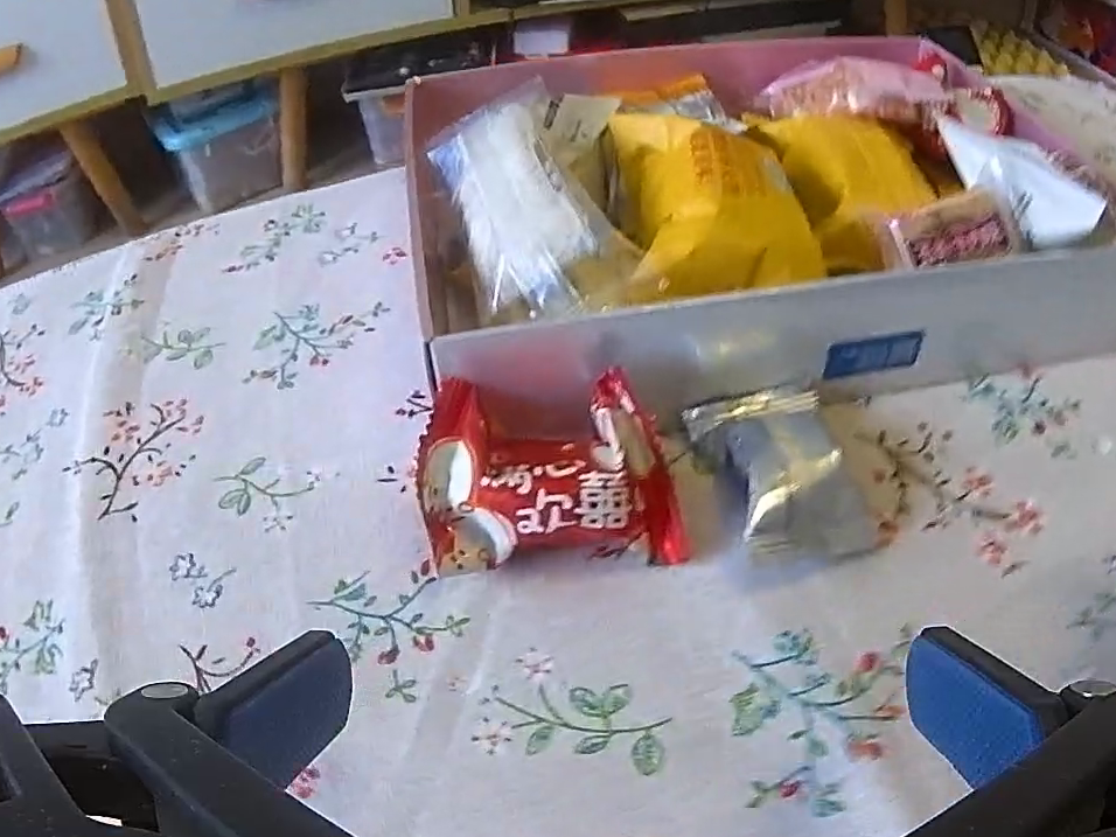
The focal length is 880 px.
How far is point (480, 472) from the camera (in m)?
0.207
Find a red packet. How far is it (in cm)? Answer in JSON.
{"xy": [496, 499], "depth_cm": 20.5}
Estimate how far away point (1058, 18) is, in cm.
136.5
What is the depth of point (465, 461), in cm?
21.0
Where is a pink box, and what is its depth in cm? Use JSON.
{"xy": [859, 335], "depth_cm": 24.0}
